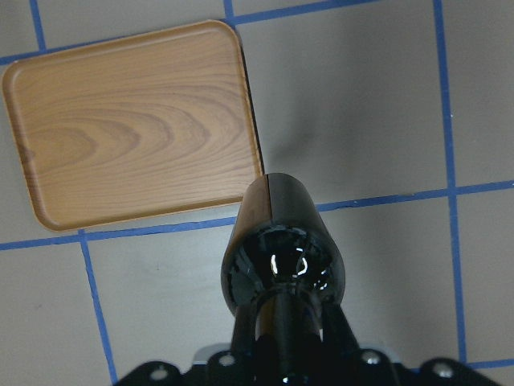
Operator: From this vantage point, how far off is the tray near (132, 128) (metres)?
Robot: 0.473
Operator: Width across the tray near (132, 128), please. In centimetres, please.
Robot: 31.0
